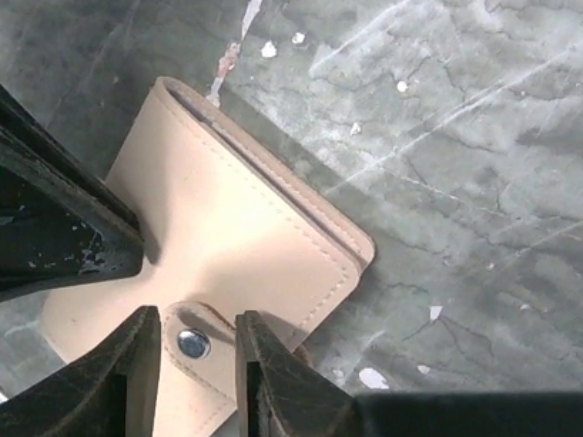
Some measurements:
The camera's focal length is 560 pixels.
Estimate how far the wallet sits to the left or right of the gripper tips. My estimate is 0.4 inches to the right.
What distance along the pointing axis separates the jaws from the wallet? 0.6 inches.
